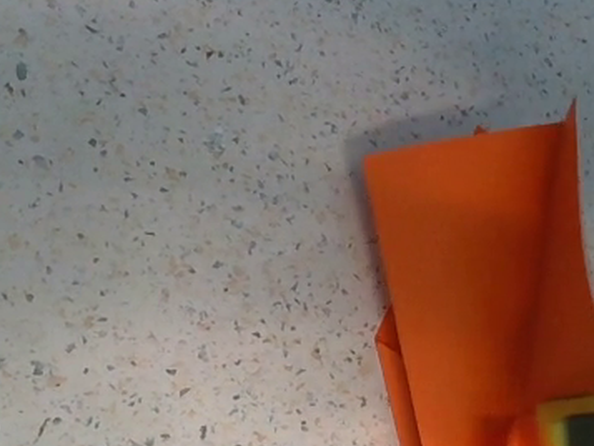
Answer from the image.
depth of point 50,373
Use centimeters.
Approximately 19 centimeters.
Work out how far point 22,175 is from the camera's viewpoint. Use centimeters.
Roughly 19 centimeters from the viewpoint.
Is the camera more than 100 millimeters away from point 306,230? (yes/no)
yes
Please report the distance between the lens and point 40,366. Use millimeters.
Looks like 186 millimeters.
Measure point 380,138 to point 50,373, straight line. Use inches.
approx 6 inches
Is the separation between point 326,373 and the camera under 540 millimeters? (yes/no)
yes
